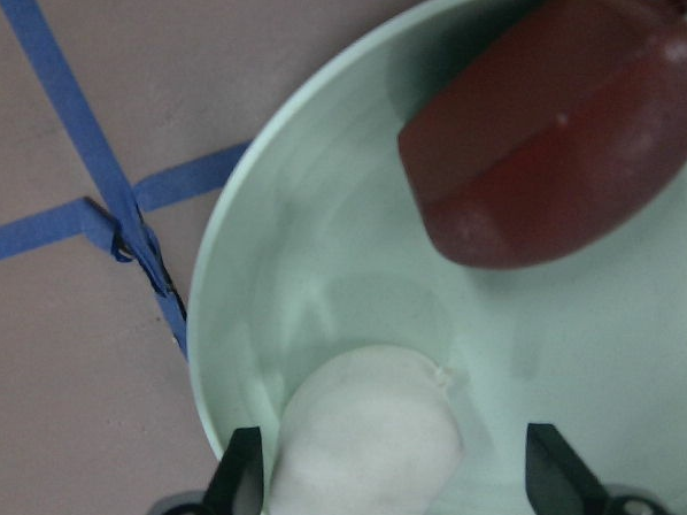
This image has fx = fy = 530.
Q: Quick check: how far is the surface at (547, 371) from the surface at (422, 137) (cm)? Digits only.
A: 9.2
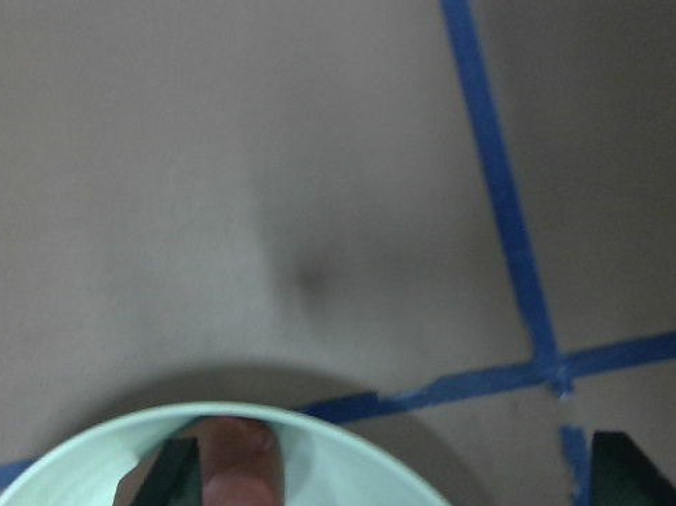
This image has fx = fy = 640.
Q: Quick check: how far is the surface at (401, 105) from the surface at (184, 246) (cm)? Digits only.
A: 9.3
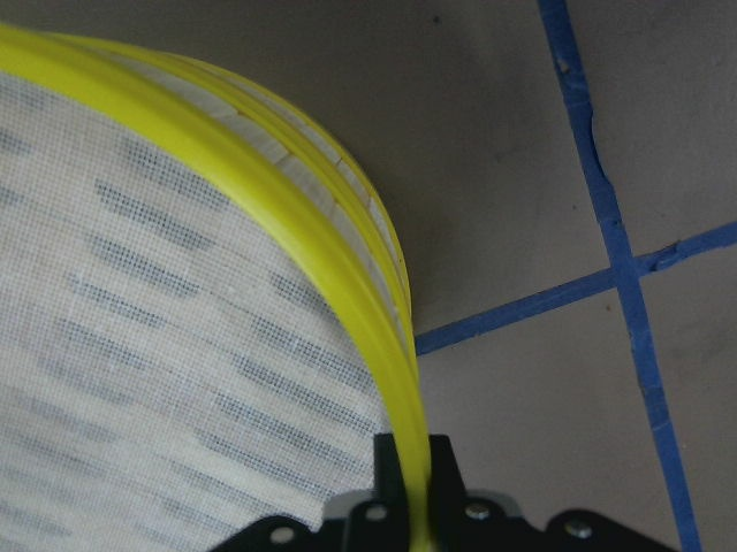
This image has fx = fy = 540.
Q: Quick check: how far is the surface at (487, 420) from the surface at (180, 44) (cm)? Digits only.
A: 21.2
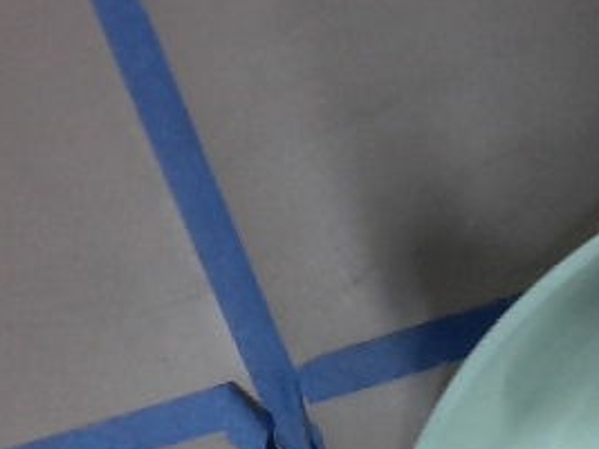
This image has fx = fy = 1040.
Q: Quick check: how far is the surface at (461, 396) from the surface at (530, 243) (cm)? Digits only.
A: 3.8
